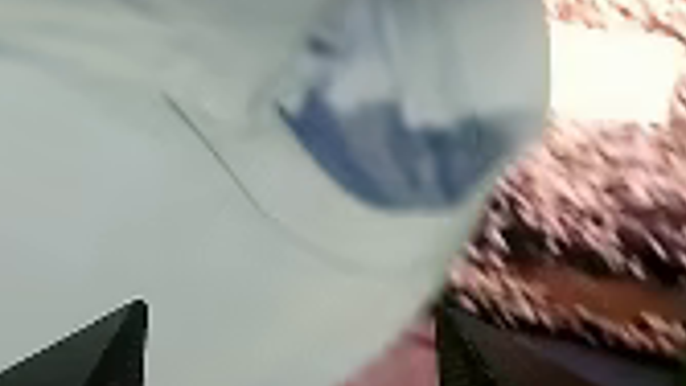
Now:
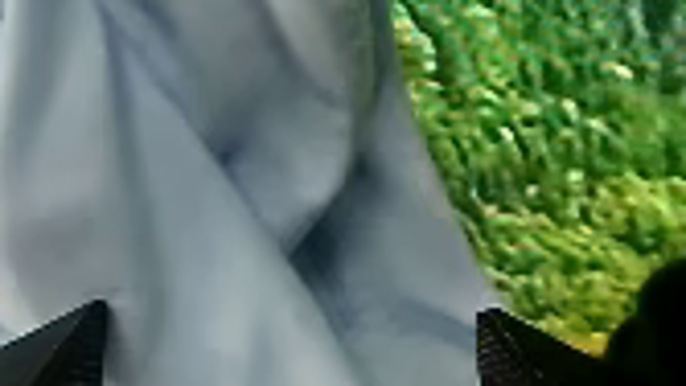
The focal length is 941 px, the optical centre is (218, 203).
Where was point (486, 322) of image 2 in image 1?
on the gripper
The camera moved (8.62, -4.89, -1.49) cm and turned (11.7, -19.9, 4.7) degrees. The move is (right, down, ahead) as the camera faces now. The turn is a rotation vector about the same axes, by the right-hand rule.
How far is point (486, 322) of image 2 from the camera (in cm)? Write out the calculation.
In image 1: it moves with the camera, so can't triangulate
Estimated depth: about 16.0 cm
